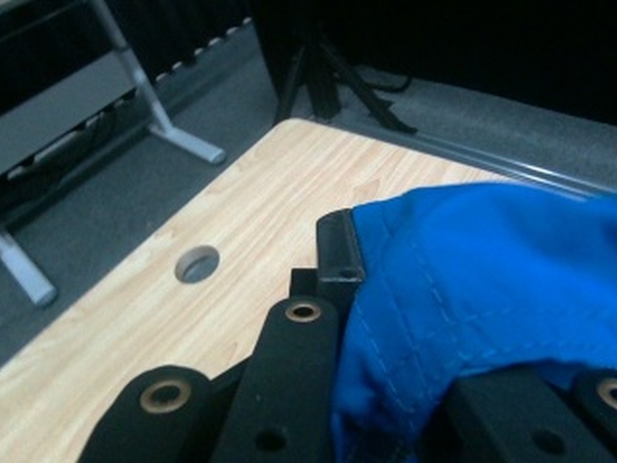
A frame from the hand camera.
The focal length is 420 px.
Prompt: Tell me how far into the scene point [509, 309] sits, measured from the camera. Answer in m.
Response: about 0.07 meters

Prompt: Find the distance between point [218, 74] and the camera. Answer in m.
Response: about 2.08 meters

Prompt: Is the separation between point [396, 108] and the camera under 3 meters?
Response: yes

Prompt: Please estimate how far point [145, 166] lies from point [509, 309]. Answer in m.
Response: about 1.78 meters

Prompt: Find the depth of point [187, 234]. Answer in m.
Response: about 0.47 meters

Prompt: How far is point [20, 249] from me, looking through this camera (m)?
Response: about 1.46 meters

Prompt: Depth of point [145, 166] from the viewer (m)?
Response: about 1.69 meters

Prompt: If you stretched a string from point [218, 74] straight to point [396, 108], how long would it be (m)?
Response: about 1.00 meters

